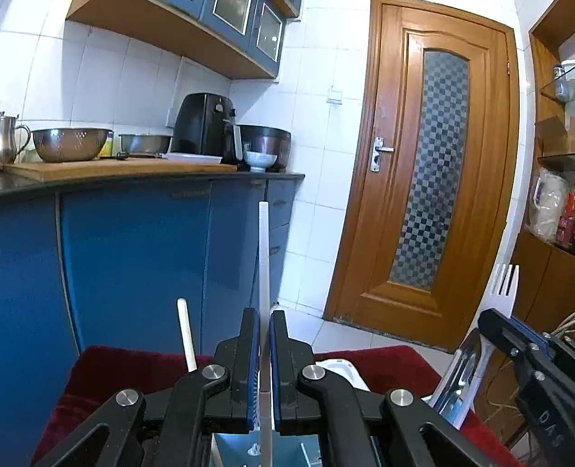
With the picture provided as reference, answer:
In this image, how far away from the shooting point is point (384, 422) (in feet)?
0.199

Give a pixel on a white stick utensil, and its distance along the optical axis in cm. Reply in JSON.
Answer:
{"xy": [265, 288], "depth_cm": 12.7}

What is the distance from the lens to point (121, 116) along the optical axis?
2.975 ft

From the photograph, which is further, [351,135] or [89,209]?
[351,135]

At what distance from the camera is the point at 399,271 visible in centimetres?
142.7

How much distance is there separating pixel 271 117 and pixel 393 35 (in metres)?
0.868

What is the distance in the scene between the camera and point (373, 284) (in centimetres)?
148.0

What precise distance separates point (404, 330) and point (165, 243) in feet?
4.497

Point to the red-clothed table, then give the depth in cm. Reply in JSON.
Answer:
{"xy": [109, 375], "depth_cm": 28.5}

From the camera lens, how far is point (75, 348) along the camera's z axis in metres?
0.419

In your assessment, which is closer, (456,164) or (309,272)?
(456,164)

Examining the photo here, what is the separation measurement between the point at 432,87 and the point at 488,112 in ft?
1.093

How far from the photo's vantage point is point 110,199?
46.3cm

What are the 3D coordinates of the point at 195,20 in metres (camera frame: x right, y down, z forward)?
(-0.307, -0.758, 0.742)

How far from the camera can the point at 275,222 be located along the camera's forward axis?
4.404 feet

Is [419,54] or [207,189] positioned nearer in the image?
[207,189]

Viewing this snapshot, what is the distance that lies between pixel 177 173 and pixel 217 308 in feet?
1.871

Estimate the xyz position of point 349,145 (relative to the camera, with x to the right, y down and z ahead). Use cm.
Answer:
(32.8, -45.7, 139.7)

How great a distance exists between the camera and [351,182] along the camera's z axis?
142.1 cm
